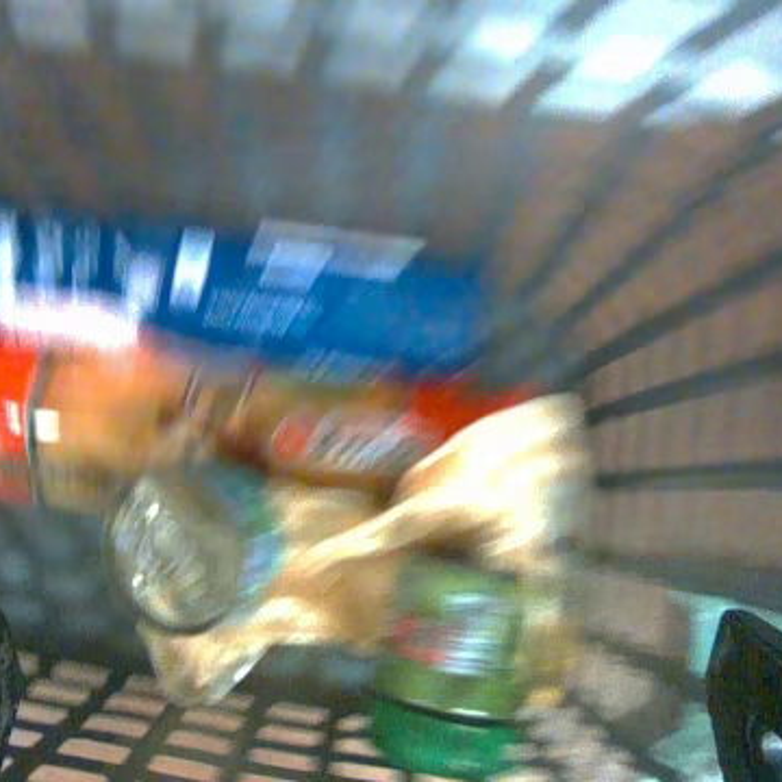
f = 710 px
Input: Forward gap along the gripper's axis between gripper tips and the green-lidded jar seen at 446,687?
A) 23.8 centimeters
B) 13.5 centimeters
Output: B
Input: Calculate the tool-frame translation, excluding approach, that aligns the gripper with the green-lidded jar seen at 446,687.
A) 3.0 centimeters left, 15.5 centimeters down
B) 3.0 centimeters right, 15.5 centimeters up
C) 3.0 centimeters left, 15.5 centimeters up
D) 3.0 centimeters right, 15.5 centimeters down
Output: D
